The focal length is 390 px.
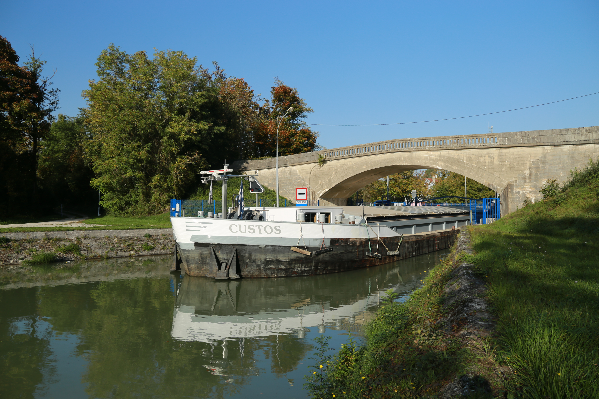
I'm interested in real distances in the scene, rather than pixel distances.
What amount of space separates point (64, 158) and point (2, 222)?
20.8 m

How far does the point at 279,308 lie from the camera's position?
10.7 meters

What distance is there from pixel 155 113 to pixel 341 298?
25084 millimetres

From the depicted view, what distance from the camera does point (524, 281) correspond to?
18.7 feet

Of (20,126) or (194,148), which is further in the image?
(194,148)

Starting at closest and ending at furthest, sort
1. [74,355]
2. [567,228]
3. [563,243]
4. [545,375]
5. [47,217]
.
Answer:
[545,375] < [74,355] < [563,243] < [567,228] < [47,217]

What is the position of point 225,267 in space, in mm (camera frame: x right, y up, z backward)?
(-2602, -2394, -13547)

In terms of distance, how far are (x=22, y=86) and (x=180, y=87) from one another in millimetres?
10637

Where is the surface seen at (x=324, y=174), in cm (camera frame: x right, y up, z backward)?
(211, 215, -3250)

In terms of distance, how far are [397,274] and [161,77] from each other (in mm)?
25417

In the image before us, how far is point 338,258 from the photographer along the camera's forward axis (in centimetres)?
1507

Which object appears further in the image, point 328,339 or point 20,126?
point 20,126

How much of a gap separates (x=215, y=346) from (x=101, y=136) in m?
30.1

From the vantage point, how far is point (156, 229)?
69.1 feet

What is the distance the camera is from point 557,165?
21781mm

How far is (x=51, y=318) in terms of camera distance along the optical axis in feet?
32.5

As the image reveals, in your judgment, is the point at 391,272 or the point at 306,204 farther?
the point at 306,204

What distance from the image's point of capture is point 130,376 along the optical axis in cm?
649

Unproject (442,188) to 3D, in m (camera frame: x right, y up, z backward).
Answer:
(21.89, 1.65, -58.84)

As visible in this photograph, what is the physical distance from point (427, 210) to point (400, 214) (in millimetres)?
5823

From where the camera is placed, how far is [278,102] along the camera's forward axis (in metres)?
45.2

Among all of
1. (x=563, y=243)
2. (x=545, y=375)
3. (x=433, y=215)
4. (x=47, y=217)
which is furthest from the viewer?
(x=47, y=217)

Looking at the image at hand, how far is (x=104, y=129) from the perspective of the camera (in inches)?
1256
